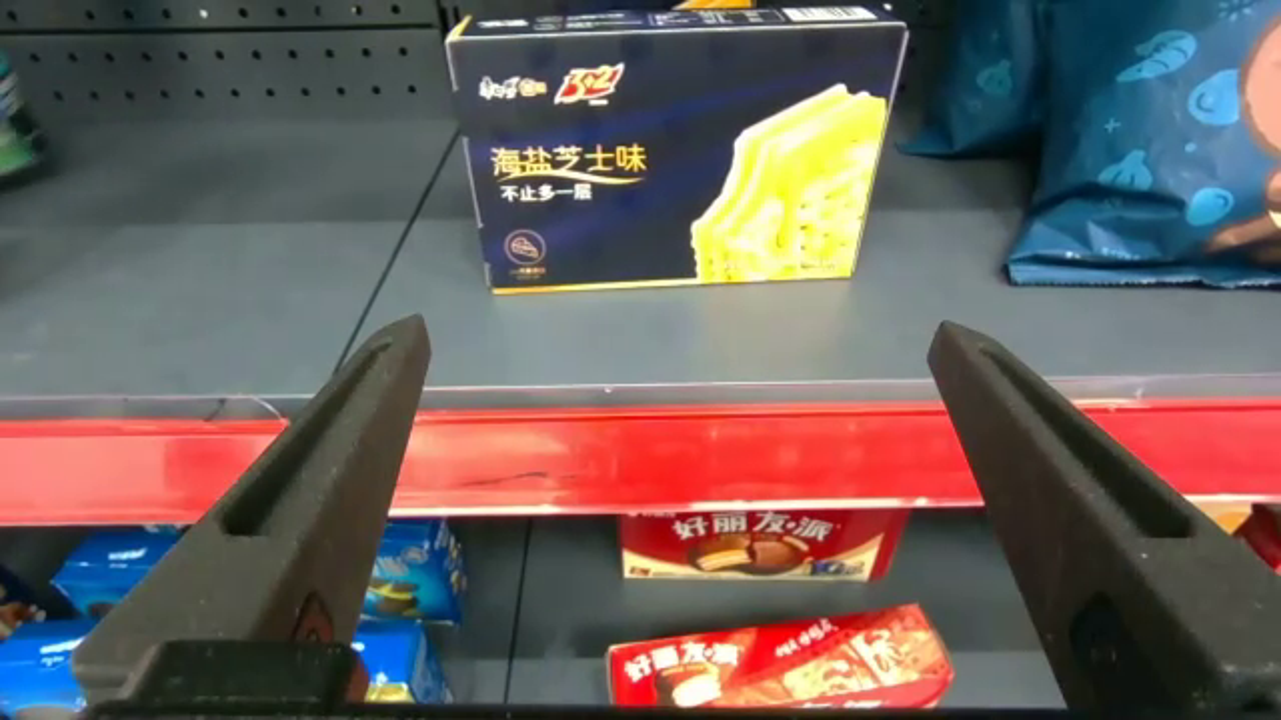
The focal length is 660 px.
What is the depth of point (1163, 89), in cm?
27.1
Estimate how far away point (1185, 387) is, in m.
0.247
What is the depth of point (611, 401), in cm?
24.7
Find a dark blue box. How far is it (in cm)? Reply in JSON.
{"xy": [681, 151], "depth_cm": 27.5}
